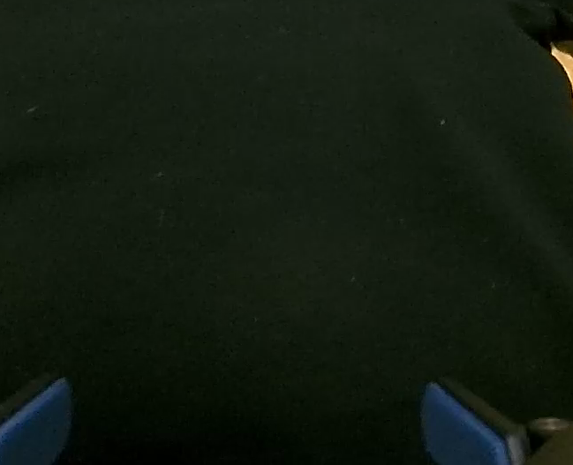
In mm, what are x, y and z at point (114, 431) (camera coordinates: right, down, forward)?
(-69, 81, 254)

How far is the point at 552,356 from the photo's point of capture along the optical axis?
281 millimetres

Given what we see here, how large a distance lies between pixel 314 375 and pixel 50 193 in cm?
16.0

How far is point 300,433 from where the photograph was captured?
0.26 m

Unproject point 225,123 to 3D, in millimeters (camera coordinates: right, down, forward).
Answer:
(-33, -60, 362)

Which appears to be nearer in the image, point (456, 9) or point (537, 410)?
point (537, 410)

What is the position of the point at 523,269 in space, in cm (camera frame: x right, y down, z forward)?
(11.4, 1.8, 30.6)

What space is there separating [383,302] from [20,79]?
26.1 cm

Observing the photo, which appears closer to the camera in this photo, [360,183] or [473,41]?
[360,183]

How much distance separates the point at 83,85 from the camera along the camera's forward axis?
38.2cm

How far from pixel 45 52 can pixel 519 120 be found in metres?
0.30

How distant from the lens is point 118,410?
0.26 m

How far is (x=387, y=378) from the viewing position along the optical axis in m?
0.28

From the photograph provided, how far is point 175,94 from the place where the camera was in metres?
0.38

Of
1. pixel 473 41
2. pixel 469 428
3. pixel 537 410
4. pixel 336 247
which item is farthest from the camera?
pixel 473 41

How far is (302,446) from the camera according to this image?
0.845ft

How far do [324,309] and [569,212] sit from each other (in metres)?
0.14

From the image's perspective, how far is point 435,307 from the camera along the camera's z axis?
0.974 ft

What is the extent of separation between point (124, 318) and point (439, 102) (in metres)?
0.22

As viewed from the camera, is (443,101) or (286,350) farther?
(443,101)

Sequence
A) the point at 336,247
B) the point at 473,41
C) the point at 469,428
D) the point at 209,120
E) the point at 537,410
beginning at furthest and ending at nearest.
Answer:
the point at 473,41 > the point at 209,120 > the point at 336,247 > the point at 537,410 > the point at 469,428

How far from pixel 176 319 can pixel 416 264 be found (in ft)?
0.38

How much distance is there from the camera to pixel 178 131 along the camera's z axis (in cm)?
35.4
